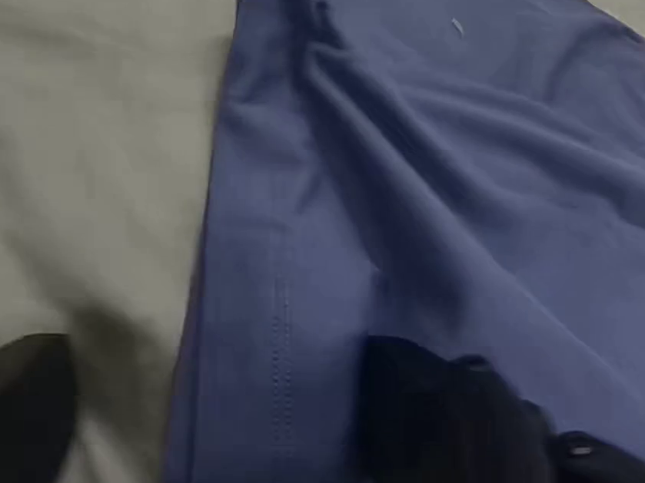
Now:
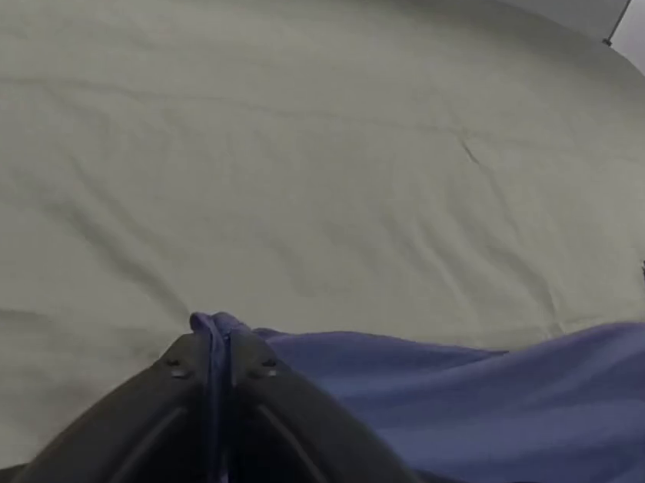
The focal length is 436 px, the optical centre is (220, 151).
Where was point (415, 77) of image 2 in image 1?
out of view
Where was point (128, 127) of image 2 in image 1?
out of view
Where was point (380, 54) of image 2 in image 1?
out of view
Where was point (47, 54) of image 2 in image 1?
out of view
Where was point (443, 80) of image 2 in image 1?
out of view
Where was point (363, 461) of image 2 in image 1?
on the gripper
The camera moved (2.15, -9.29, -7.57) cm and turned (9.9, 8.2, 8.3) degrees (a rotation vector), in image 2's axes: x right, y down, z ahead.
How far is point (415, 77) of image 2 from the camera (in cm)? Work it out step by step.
Match in image 1: out of view, so can't triangulate
Estimated depth ≈ 46.1 cm
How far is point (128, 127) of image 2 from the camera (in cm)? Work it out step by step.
Match in image 1: out of view, so can't triangulate
Estimated depth ≈ 32.6 cm
